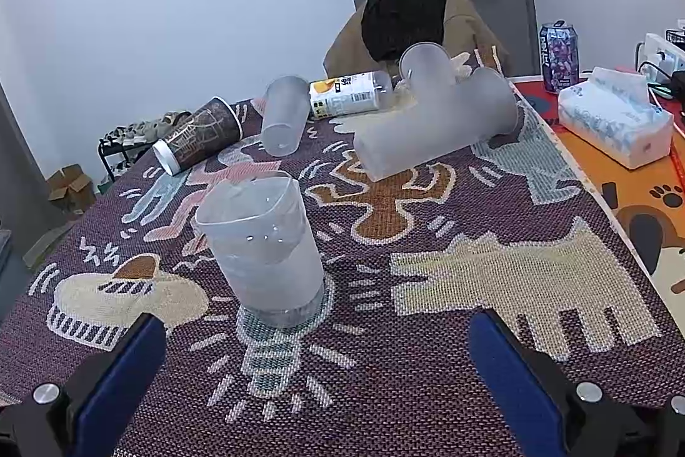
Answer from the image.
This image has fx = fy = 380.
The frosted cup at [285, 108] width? Around 6.5cm across.
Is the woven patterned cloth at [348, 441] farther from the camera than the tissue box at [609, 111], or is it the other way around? The tissue box sits farther back.
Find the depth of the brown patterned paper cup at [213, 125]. Close to 60.0cm.
